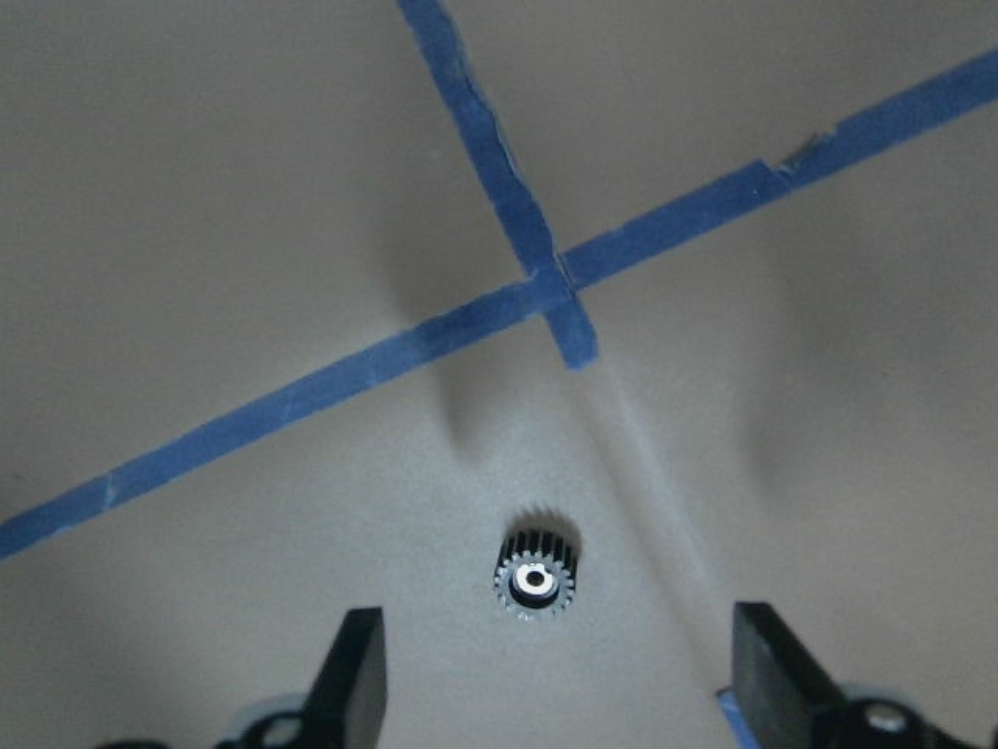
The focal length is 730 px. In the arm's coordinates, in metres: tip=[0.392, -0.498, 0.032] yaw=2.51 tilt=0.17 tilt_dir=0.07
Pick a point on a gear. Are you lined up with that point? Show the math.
Gear: pixel (535, 568)
Going straight down, the gripper lands at: (562, 567)
Offset right in the picture ≈ -0.007 m
Offset up in the picture ≈ 0.000 m
Picture right, in the arm's axes = (cos(yaw), sin(yaw)) = (cos(2.51), sin(2.51)) = (-0.807, 0.590)
Picture up, in the arm's axes = (-sin(yaw), cos(yaw)) = (-0.590, -0.807)
Move = offset right · picture right + offset up · picture up = -0.007 · (-0.807, 0.590) + 0.000 · (-0.590, -0.807) = (0.006, -0.004) m
Goal = tip + move = (0.392, -0.498) + (0.006, -0.004) = (0.398, -0.502) m
Length of the move = √(0.006² + (-0.004)²) = 0.007 m
Lined up (within 0.02 m)? 0.007 < 0.02, so yes
